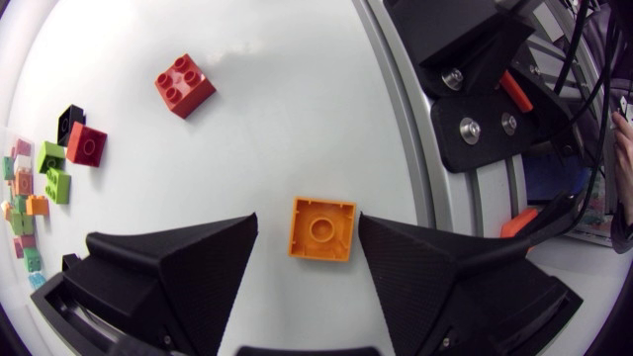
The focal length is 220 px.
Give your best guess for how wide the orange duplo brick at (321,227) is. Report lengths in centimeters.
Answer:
Approx. 3.2 cm.
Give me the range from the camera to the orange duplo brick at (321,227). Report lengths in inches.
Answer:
Approx. 4.5 in.
